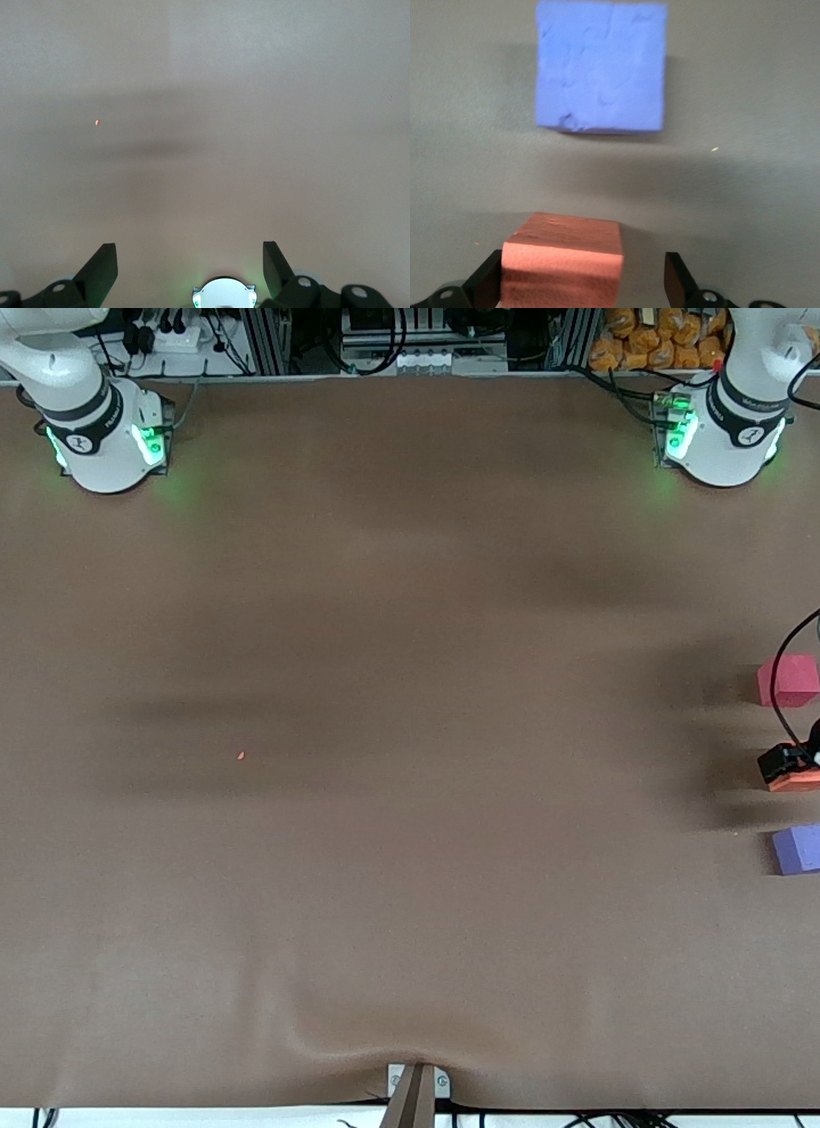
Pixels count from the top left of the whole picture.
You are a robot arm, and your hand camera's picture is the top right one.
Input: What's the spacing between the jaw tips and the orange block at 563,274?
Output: About 1.4 inches
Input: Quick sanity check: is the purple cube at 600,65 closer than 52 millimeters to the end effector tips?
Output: No
